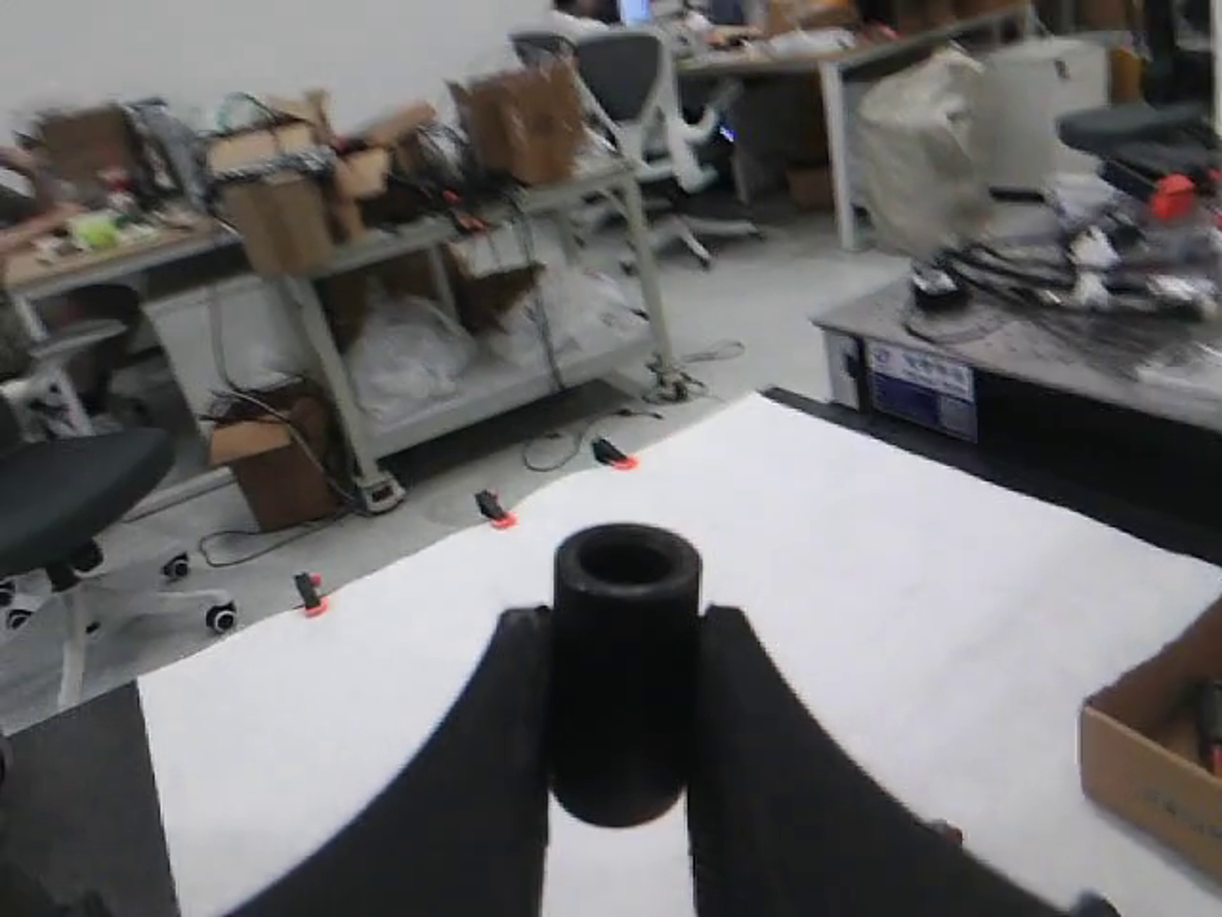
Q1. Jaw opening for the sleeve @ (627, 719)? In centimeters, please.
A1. 1.8 cm

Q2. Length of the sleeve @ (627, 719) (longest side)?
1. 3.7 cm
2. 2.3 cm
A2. 1.

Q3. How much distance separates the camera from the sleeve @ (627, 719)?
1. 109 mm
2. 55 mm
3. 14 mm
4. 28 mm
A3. 1.

